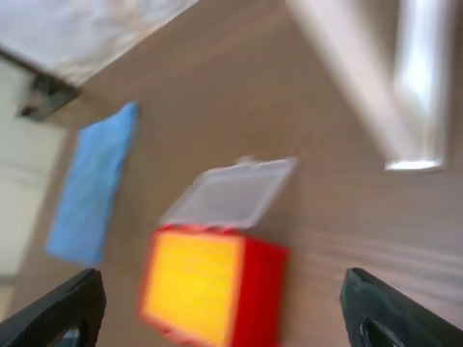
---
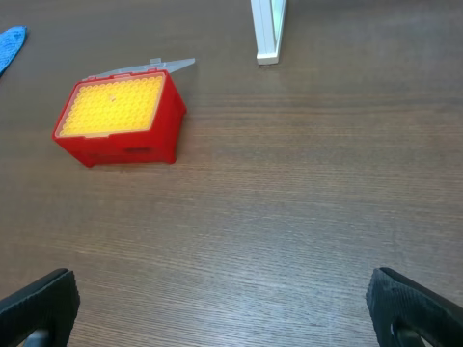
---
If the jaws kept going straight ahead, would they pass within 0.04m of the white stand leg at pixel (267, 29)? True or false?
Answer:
False
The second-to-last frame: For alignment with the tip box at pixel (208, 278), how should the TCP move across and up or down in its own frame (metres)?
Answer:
left 0.012, down 0.114
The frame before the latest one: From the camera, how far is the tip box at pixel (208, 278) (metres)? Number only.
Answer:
0.248
